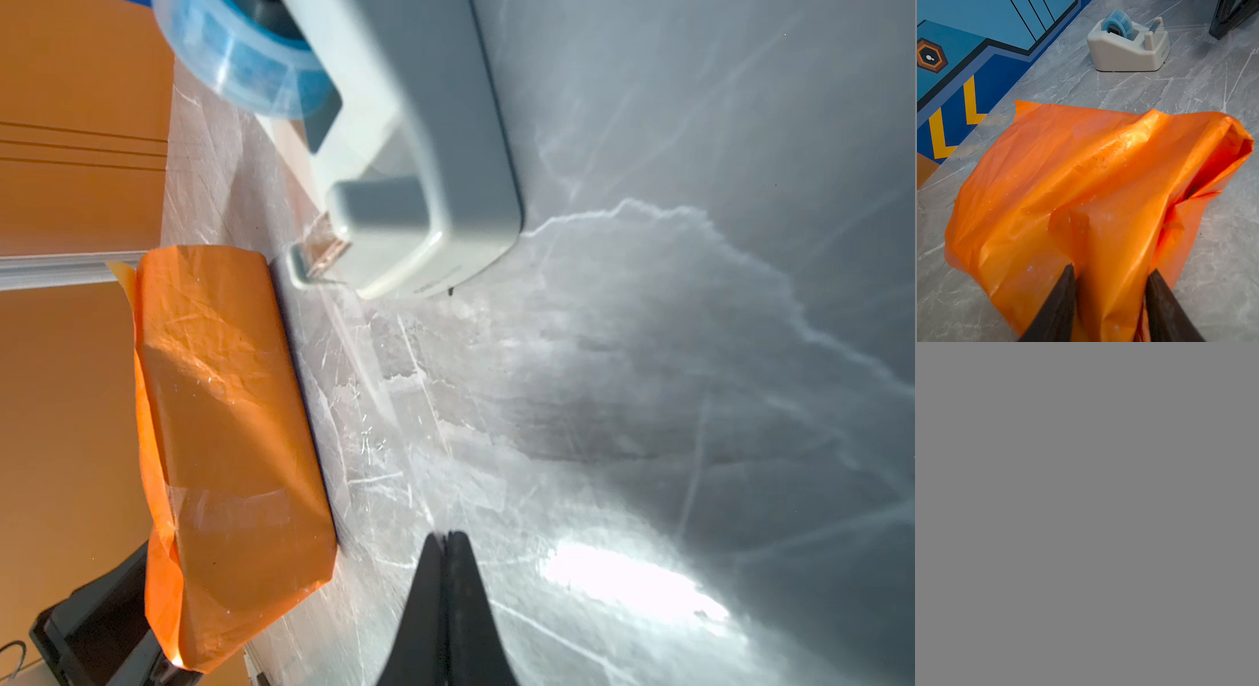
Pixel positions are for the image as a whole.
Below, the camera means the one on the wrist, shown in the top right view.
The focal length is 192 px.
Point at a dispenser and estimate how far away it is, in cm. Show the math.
Location: (1128, 47)
Edges: (1087, 40), (1169, 40)
Span in the image = 1169 - 1087 = 82 px
Real span ~ 12.0 cm
Distance from the camera = focal length * real span / span in the image = 192 * 12.0 / 82 = 28.1 cm
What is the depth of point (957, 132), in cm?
38.0
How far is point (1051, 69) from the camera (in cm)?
38.8
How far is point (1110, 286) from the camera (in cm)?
7.3
